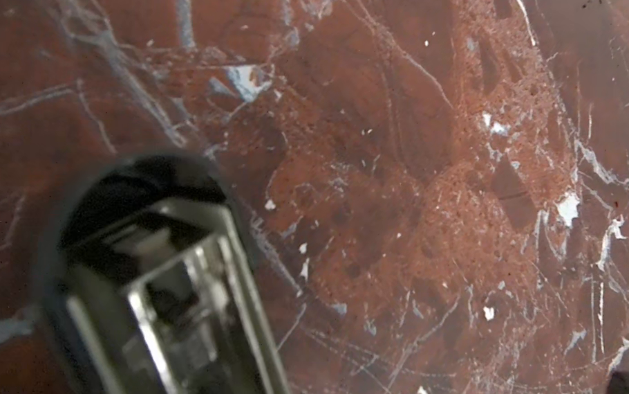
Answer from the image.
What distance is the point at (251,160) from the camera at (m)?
Its depth is about 0.130 m.
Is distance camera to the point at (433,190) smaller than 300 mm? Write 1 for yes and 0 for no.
1
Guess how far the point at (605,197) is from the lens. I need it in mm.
I'd say 240 mm.
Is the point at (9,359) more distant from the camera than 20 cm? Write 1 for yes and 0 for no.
0
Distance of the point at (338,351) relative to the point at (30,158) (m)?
About 0.091 m apart.
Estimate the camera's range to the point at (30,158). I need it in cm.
The depth is 10.5 cm.
